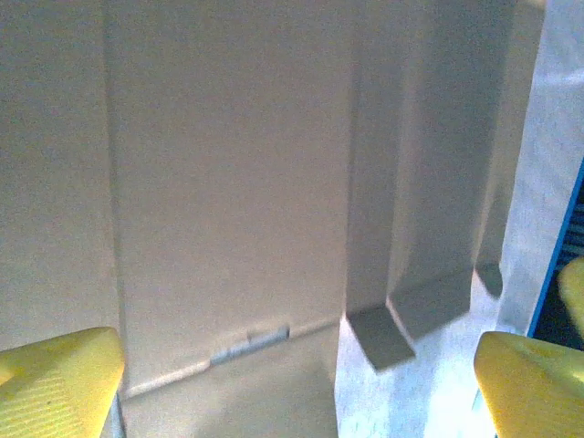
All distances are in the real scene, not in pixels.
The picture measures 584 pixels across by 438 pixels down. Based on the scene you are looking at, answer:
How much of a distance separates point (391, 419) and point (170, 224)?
310 mm

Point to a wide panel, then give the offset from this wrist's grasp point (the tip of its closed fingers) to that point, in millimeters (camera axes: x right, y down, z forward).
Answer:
[229,173], offset (-35, -58, 99)

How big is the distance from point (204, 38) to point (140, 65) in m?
0.034

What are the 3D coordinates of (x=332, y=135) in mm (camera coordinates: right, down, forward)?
(27, -54, 232)

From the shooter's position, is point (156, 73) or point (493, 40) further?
point (493, 40)

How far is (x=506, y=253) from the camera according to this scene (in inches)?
17.78

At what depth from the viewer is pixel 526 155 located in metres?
0.429

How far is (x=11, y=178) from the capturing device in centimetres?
13.6

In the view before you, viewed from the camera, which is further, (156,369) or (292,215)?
(292,215)

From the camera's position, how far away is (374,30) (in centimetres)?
23.7

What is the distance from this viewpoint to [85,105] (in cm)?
14.6

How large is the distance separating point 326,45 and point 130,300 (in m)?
0.182

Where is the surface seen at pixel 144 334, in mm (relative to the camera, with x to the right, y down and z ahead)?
(-75, 59, 181)

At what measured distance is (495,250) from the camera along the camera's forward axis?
430 mm

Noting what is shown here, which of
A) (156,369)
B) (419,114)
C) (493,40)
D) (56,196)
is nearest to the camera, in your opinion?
(56,196)

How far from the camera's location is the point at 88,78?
0.476 ft

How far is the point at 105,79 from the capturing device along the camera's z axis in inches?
5.86

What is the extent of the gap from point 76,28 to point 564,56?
540 mm
